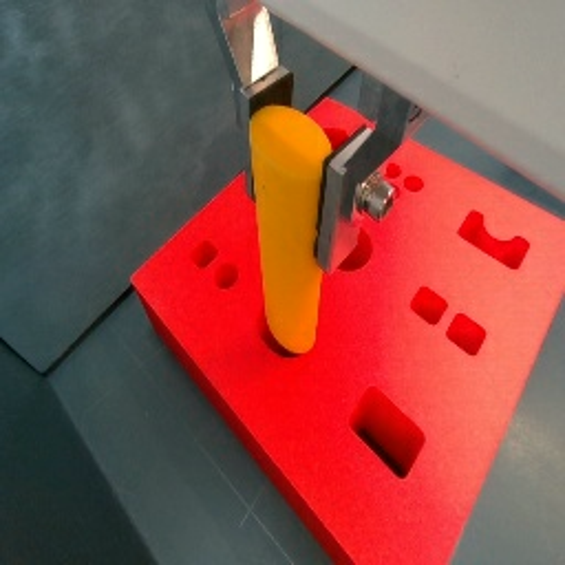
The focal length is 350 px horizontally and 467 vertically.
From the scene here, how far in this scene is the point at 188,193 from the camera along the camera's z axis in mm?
337

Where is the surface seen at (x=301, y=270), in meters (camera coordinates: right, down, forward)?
(0.011, -0.005, 0.148)

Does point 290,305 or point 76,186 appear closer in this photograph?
point 290,305

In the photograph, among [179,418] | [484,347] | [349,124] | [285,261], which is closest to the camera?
[285,261]

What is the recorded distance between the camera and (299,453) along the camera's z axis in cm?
18.3

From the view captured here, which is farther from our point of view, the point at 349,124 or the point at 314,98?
the point at 314,98

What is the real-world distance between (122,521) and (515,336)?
254 mm

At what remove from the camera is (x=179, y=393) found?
26.0cm

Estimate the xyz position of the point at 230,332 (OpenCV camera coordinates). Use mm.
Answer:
(-29, 23, 223)

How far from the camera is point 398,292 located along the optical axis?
0.742ft

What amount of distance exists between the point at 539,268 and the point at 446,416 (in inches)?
4.34

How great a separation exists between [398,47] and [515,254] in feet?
0.768

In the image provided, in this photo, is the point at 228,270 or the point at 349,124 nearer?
the point at 228,270

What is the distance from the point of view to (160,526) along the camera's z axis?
21.7 cm

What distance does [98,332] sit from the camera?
293 millimetres

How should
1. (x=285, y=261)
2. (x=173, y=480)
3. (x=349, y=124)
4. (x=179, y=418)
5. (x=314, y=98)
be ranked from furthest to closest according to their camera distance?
(x=314, y=98) > (x=349, y=124) > (x=179, y=418) > (x=173, y=480) > (x=285, y=261)

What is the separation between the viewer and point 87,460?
23.4cm

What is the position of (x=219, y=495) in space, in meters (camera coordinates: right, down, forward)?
(-0.036, 0.103, 0.223)

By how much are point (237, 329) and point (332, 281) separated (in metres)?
0.068

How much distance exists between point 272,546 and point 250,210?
177mm

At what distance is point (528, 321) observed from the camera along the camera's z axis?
0.683ft

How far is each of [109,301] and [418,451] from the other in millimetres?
254

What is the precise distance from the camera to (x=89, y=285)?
0.290m
